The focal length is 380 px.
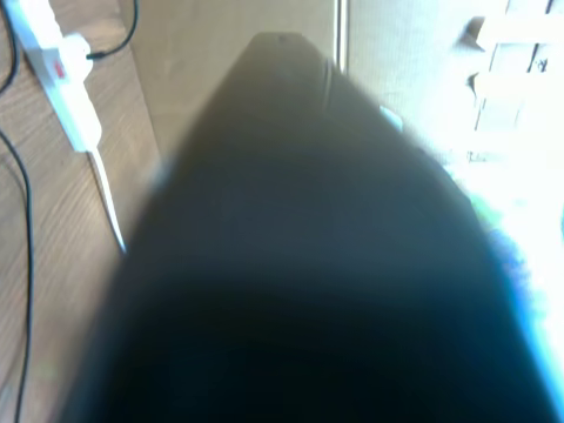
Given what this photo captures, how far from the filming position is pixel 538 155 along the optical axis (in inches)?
38.55

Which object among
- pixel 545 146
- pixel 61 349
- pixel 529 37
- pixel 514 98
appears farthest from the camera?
pixel 545 146

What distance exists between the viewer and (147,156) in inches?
32.40

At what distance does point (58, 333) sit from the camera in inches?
17.82

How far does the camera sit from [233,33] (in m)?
0.769

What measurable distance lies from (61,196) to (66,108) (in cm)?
11.7

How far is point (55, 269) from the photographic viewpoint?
1.505 ft

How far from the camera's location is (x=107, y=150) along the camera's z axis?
2.058 feet

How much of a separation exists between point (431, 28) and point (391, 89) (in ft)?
0.444

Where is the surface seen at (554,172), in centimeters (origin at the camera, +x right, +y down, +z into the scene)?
(67.8, -9.9, 101.4)

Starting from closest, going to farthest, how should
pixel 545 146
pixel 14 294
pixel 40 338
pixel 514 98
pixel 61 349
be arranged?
1. pixel 14 294
2. pixel 40 338
3. pixel 61 349
4. pixel 514 98
5. pixel 545 146

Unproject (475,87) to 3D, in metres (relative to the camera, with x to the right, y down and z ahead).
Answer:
(0.416, -0.269, 0.864)

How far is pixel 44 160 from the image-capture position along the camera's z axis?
449 mm

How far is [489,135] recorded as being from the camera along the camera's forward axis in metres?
0.939

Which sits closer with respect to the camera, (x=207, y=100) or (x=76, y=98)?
(x=76, y=98)

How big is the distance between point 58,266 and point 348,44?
0.677 meters

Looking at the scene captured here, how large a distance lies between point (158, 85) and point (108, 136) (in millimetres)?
237

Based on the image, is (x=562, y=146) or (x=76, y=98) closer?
(x=76, y=98)

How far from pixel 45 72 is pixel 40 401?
15.40 inches

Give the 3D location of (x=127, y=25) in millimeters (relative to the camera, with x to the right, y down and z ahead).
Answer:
(-309, -373, 736)

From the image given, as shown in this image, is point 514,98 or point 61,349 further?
point 514,98

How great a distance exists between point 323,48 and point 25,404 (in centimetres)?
77.4

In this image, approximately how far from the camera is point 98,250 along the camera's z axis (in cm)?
56.9
